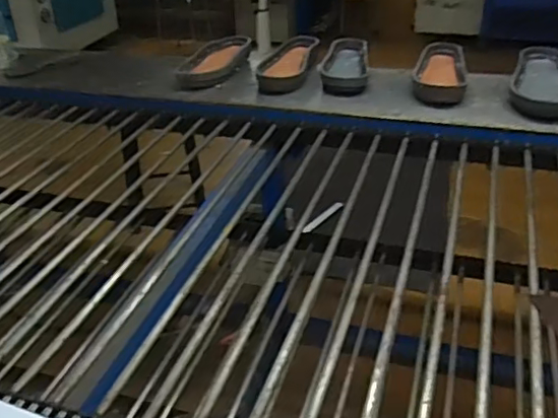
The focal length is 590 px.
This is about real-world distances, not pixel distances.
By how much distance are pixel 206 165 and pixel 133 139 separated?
0.195 meters

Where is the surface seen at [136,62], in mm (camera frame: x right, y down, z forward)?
(-360, -372, 1482)

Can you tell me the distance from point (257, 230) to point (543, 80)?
72.1 cm

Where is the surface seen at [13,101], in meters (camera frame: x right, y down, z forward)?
(-0.638, -0.258, 1.397)

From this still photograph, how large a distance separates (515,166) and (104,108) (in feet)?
2.893

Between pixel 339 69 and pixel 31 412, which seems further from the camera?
pixel 339 69

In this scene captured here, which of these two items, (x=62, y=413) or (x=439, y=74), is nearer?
(x=62, y=413)

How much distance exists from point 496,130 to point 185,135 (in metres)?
0.623

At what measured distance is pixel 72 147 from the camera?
4.050 ft

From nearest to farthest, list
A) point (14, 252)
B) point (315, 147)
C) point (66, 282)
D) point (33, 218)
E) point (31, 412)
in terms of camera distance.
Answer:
point (31, 412) → point (66, 282) → point (14, 252) → point (33, 218) → point (315, 147)

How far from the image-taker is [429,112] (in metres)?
1.220

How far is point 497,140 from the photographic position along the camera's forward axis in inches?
44.92

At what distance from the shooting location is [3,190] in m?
1.155

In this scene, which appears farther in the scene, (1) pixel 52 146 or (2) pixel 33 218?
(1) pixel 52 146

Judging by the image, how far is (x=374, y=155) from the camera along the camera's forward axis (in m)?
1.133

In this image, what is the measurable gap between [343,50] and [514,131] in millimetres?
491

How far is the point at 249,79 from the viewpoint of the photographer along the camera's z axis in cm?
142.6

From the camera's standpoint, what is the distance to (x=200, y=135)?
1229mm

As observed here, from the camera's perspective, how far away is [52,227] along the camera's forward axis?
1.015 meters

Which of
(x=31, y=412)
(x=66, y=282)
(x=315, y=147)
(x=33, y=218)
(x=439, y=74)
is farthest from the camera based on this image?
(x=439, y=74)

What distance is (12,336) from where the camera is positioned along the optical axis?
0.769 m

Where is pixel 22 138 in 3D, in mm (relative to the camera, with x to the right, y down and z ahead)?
(-563, -155, 1278)

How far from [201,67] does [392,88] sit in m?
0.445
